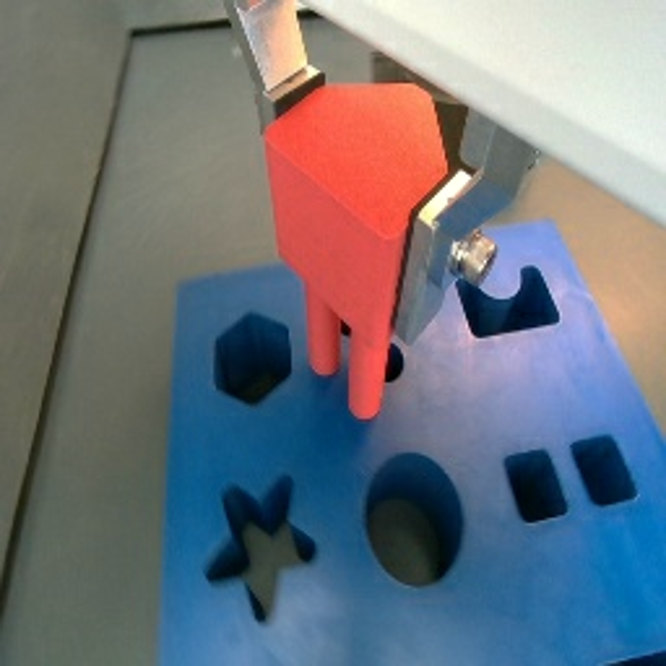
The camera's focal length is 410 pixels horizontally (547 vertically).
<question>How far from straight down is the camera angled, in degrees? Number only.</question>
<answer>35</answer>
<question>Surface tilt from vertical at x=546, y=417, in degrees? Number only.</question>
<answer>90</answer>
